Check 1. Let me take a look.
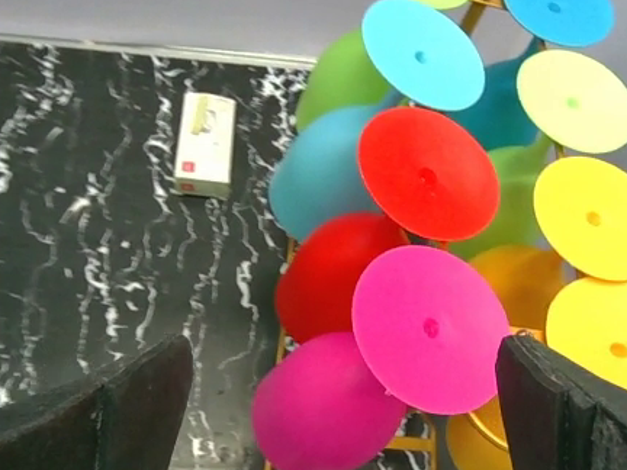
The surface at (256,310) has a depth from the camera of 58.7 centimetres.
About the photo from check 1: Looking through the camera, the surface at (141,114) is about 67.9 centimetres away.
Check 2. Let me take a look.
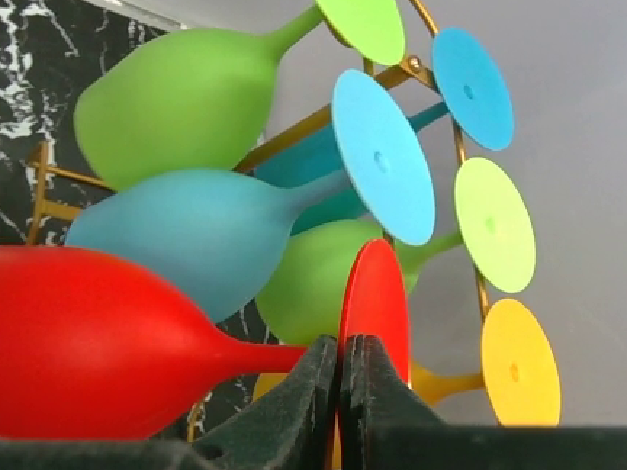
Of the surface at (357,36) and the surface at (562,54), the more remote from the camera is the surface at (562,54).
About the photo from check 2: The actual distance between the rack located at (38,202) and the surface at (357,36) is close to 29.4 centimetres.
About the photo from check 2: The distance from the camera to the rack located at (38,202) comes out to 43.6 centimetres.
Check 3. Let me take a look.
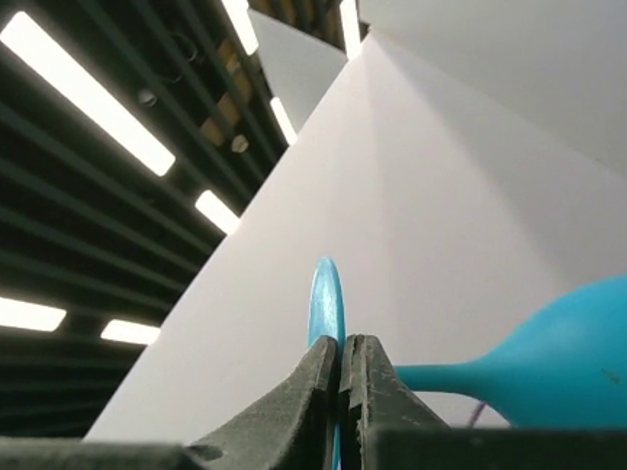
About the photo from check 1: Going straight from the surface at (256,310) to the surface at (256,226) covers 9.6 centimetres.
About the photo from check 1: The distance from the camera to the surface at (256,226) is 63.3 centimetres.
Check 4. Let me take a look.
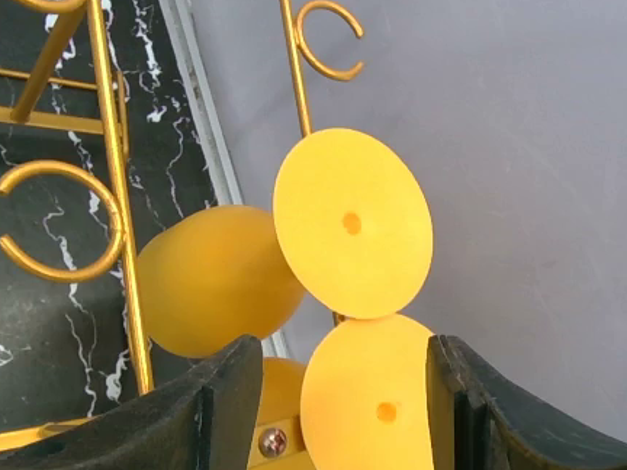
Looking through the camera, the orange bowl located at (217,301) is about 27.7 centimetres away.
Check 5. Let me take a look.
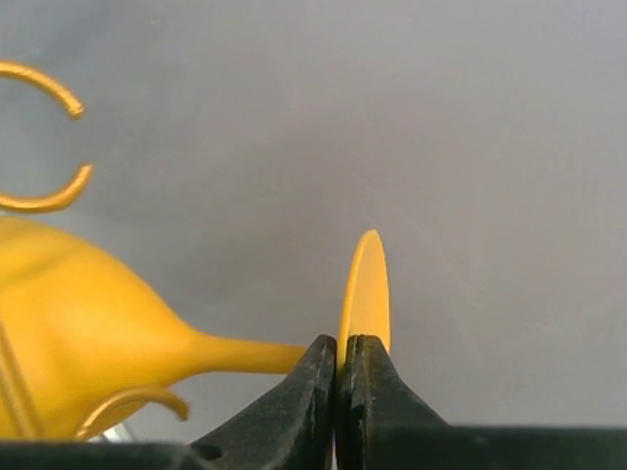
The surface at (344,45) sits 24.9 centimetres from the camera.
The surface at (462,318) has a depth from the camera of 25.8 centimetres.
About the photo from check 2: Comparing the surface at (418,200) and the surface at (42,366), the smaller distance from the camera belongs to the surface at (42,366).
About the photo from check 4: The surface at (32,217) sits 47.8 centimetres from the camera.
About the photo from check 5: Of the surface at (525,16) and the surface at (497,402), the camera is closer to the surface at (525,16).
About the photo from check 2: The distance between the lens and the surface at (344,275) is 34.0 centimetres.
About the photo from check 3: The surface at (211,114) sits 300.2 centimetres from the camera.
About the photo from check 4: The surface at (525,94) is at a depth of 33.7 centimetres.
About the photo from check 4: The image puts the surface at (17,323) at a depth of 45.3 centimetres.
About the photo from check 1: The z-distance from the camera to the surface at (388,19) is 31.4 centimetres.
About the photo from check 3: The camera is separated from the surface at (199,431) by 87.3 centimetres.
